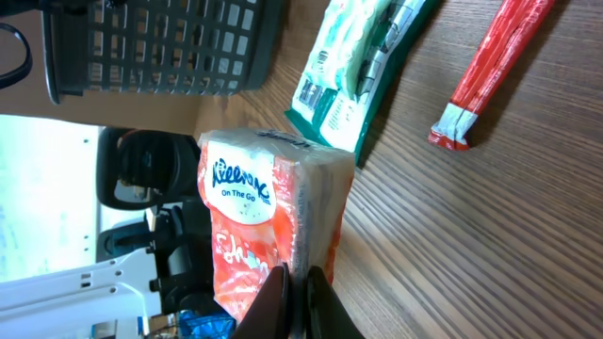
> How far back from the lens is point (364, 36)? Tell me briefly.
About 263 mm.
> what's the real distance point (68, 299) to point (386, 74)
Tell me briefly.
Roughly 378 mm.
> what depth is point (135, 194) at
Tell me briefly.
I'd estimate 1505 mm.
